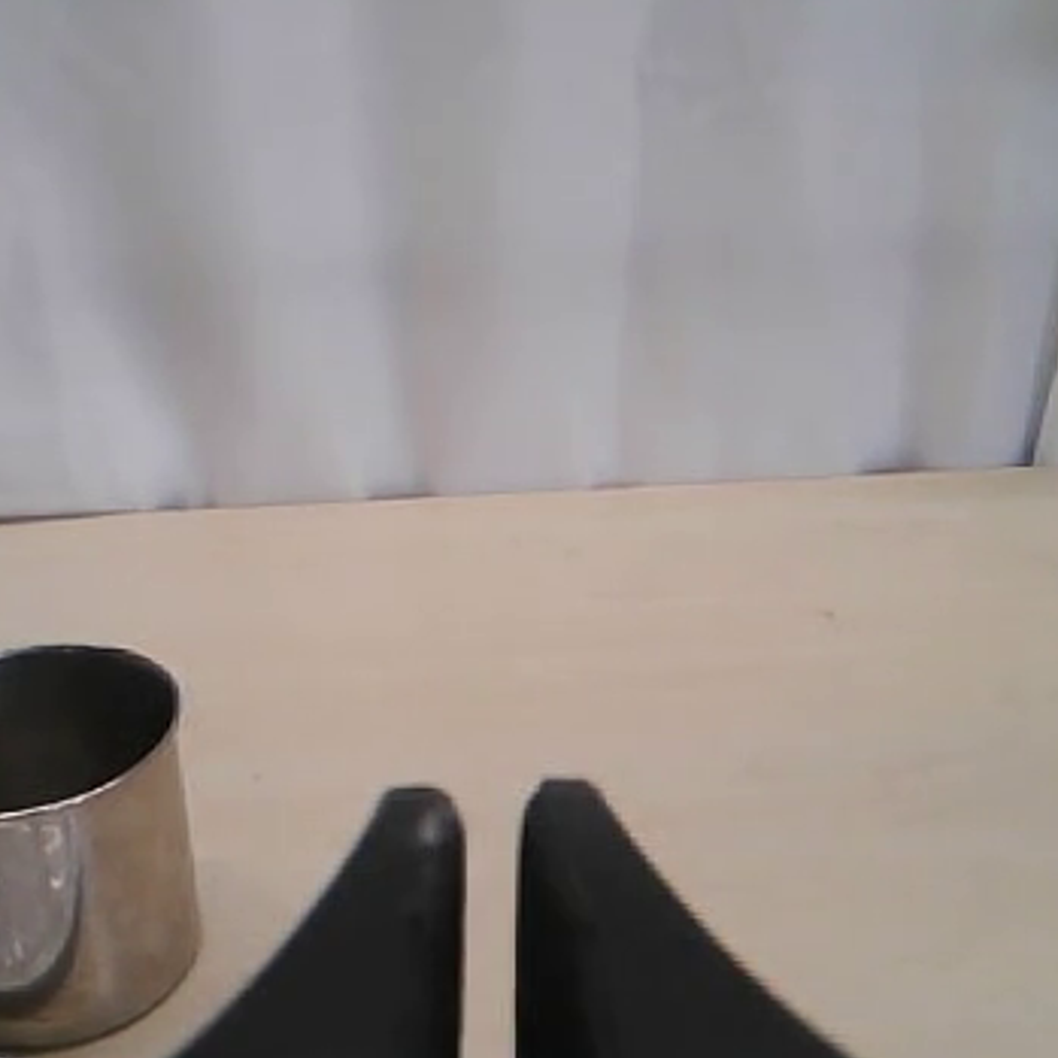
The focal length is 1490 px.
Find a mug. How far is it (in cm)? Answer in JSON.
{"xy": [22, 771], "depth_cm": 44.1}
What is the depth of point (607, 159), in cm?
65.8
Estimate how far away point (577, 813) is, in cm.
11.0
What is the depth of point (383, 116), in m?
0.64
